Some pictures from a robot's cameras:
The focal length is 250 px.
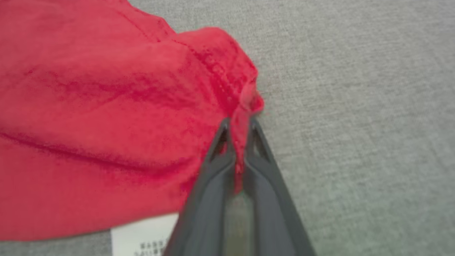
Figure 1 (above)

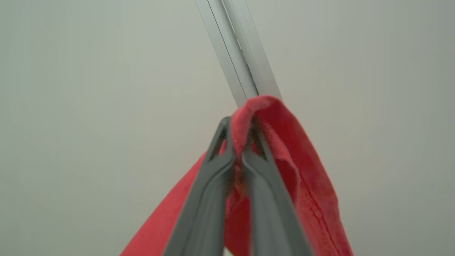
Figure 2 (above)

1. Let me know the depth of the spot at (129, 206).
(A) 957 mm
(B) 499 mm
(B) 499 mm
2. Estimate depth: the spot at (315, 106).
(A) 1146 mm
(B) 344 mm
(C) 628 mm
(B) 344 mm
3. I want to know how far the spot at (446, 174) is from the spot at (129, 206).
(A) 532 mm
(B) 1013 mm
(A) 532 mm
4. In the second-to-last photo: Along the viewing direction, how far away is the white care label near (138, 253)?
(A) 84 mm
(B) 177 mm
(A) 84 mm
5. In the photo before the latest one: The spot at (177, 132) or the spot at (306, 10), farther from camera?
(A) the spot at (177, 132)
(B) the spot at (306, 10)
(B) the spot at (306, 10)
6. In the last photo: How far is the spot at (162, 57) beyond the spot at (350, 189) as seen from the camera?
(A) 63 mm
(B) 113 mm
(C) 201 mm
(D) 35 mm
(A) 63 mm
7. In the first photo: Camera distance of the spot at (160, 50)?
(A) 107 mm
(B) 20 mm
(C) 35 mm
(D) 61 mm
(A) 107 mm
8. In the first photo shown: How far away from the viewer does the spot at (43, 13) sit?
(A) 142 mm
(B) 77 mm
(A) 142 mm
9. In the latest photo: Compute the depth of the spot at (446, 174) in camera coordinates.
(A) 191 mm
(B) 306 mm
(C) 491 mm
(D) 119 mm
(B) 306 mm
